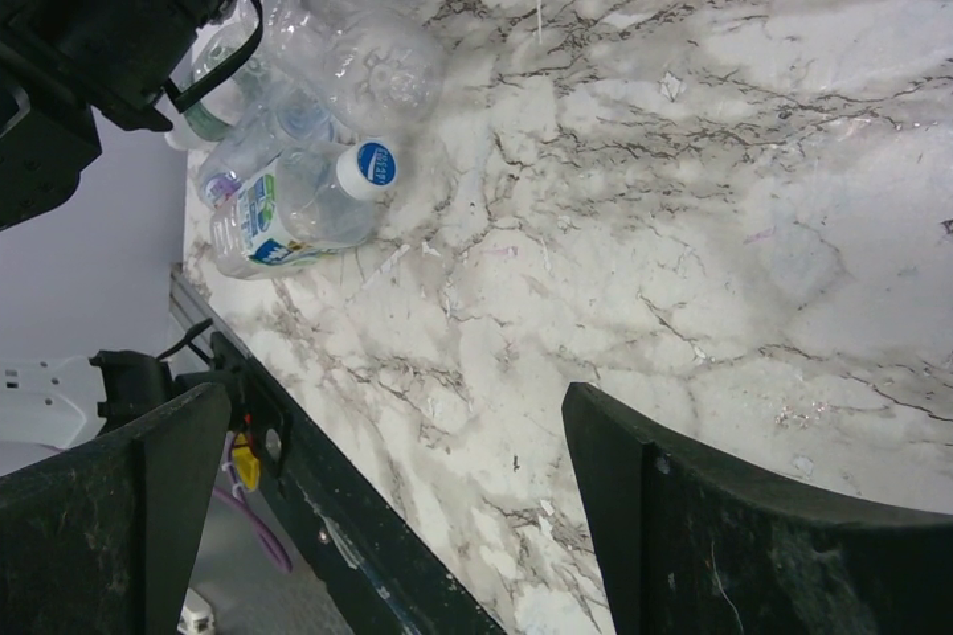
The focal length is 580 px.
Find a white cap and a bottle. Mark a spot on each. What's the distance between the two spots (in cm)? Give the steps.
White cap: at (365, 164), depth ≈ 31.0 cm
Bottle: at (299, 214), depth ≈ 33.8 cm
Difference in the image plane ≈ 4.7 cm
Depth difference = 33.8 − 31.0 = 2.8 cm
Straight-line distance = √(difference in the image plane² + depth difference²) = √(4.7² + 2.8²) = 5.5 cm
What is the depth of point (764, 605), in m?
0.065
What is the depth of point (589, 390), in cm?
13.3
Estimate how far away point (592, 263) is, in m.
0.246
